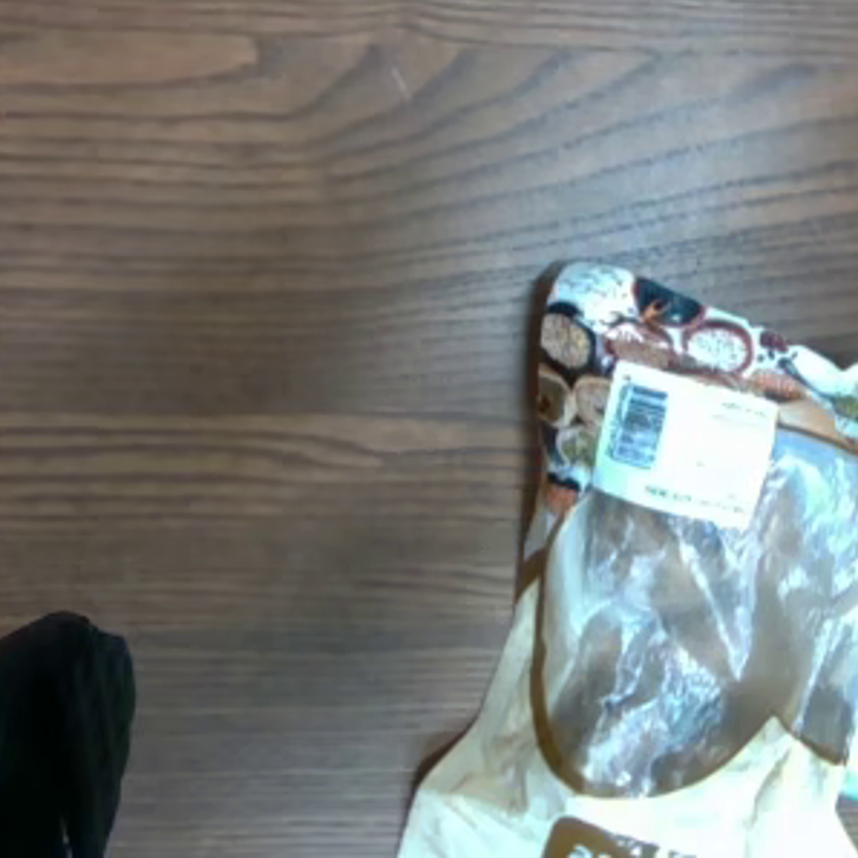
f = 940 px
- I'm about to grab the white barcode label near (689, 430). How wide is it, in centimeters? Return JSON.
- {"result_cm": 4.8}
